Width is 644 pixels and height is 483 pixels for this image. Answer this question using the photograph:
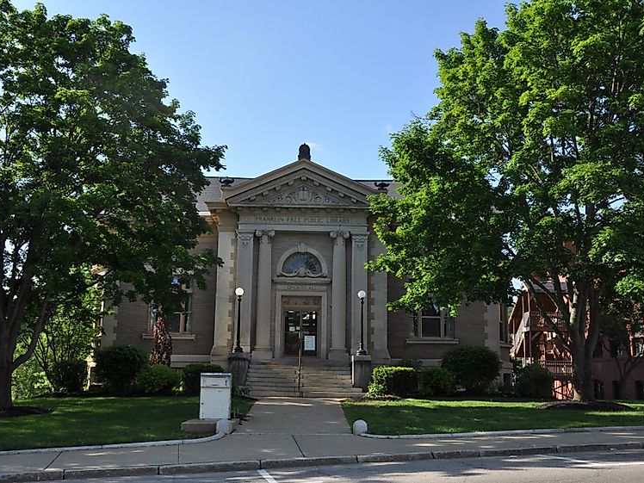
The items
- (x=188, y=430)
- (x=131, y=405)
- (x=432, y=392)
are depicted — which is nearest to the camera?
(x=188, y=430)

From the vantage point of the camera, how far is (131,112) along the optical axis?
19.9m

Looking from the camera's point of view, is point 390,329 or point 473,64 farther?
point 390,329

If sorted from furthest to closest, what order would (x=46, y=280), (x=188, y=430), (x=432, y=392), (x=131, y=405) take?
1. (x=432, y=392)
2. (x=131, y=405)
3. (x=46, y=280)
4. (x=188, y=430)

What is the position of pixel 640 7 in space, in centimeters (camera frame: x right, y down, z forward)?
(868, -637, 1816)

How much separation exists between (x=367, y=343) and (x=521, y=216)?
1234 centimetres

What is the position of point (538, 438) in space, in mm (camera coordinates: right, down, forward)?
(4463, 4065, 13730)

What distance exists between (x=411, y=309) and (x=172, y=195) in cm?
842

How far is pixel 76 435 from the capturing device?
1414 cm

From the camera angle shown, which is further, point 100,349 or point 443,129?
point 100,349

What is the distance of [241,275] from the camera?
29.6m

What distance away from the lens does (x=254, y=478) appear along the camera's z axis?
10216 mm

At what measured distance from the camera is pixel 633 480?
907cm

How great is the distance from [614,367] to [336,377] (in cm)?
2157

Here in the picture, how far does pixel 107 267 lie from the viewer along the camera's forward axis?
20552mm

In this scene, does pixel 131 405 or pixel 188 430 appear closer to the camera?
pixel 188 430

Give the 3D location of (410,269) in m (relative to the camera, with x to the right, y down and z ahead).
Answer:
(2.87, 0.90, 21.64)

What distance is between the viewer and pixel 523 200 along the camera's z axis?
18.9 metres

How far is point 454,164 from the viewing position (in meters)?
19.9

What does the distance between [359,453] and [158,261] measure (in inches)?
388

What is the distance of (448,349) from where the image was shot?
30.5 m

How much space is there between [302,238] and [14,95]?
14433 mm

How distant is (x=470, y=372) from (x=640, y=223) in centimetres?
1239
